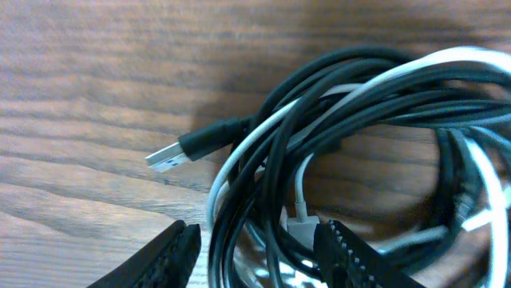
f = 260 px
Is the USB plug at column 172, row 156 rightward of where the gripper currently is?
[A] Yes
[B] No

[B] No

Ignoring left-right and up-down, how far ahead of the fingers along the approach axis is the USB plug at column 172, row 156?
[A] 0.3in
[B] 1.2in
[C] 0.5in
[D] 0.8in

[B] 1.2in

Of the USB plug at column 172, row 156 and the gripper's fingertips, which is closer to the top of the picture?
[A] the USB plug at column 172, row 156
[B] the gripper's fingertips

[A] the USB plug at column 172, row 156

